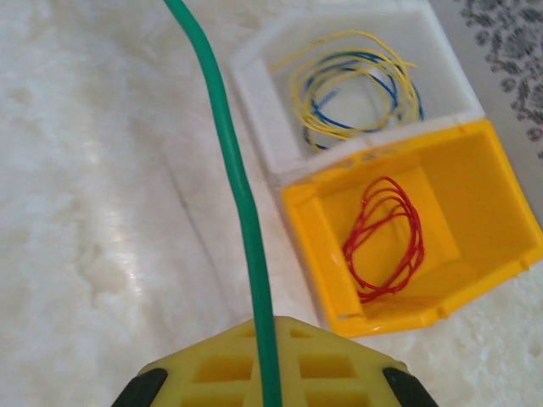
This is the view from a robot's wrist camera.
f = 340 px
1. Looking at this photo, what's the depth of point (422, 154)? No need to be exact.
That's 28 cm.
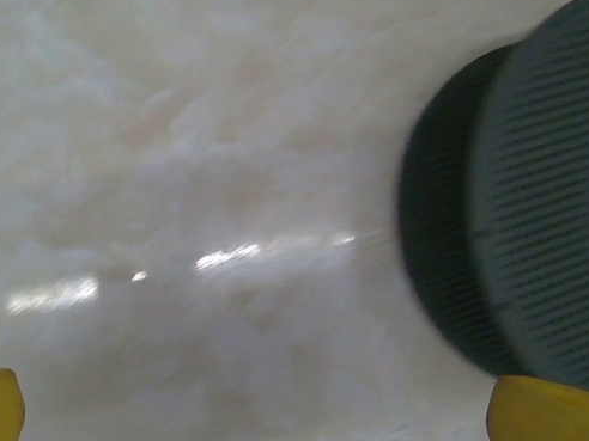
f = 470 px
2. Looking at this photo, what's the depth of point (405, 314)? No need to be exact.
That's 26 cm.
